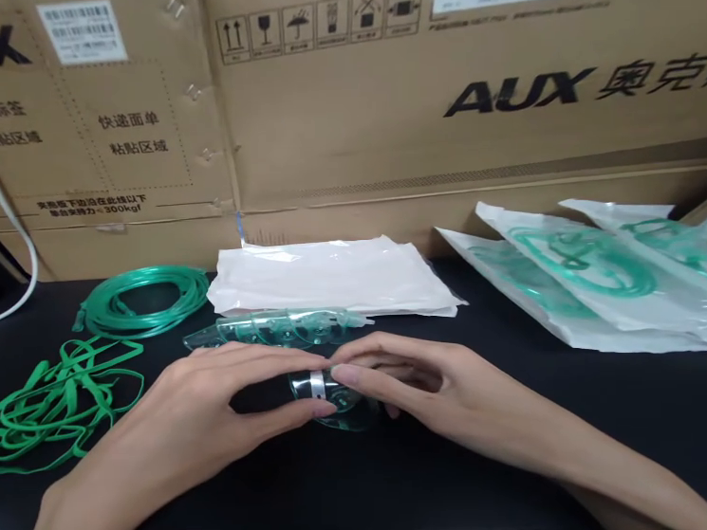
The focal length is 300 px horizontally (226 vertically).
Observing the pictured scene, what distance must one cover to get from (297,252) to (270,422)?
308 mm

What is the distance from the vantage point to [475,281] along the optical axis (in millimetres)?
454

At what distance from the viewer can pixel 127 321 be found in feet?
0.911

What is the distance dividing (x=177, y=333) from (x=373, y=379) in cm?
23.3

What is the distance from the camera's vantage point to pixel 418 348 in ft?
0.666

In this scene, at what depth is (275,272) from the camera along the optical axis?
0.371 metres

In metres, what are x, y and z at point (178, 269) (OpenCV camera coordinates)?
(-0.227, 0.003, 0.352)

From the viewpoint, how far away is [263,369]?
0.156 m

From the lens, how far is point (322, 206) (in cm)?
42.1

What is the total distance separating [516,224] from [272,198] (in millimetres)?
323

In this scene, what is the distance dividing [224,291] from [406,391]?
8.87 inches

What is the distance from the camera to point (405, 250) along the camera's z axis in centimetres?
45.4

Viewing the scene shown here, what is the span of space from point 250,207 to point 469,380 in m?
0.343

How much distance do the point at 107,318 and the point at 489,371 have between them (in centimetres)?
35.7

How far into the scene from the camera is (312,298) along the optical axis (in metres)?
0.327

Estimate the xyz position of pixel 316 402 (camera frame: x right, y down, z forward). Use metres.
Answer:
(-0.021, 0.111, 0.174)

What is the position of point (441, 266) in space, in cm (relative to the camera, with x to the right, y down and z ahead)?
(11.6, 0.4, 49.0)

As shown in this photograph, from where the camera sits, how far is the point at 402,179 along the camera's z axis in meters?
0.415
